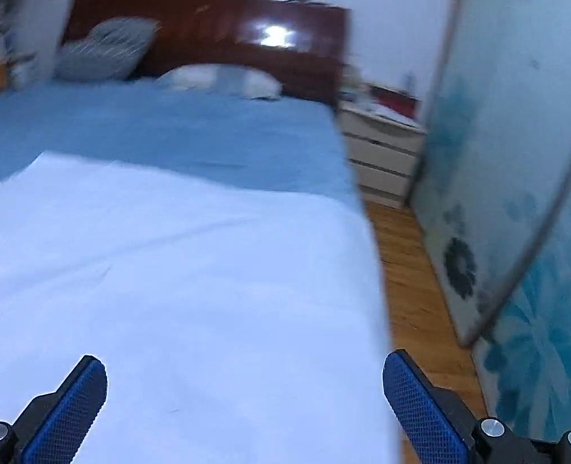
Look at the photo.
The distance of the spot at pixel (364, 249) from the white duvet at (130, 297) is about 40 centimetres.
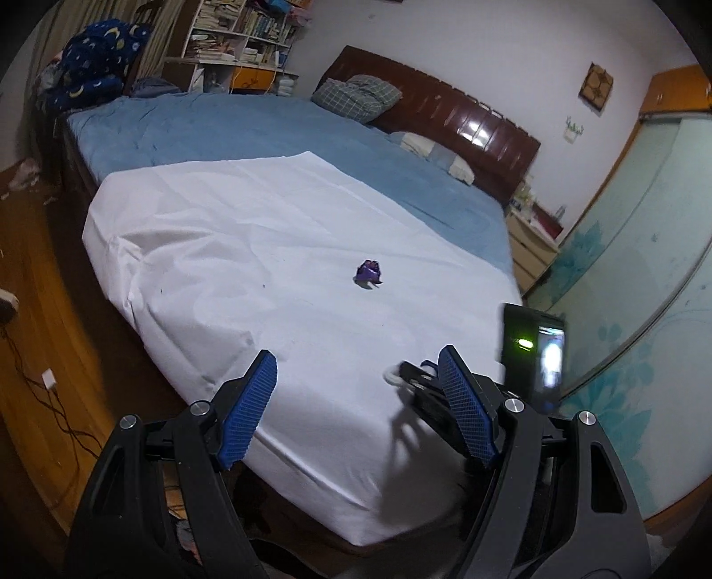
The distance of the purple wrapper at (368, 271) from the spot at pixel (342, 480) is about 28 centimetres.
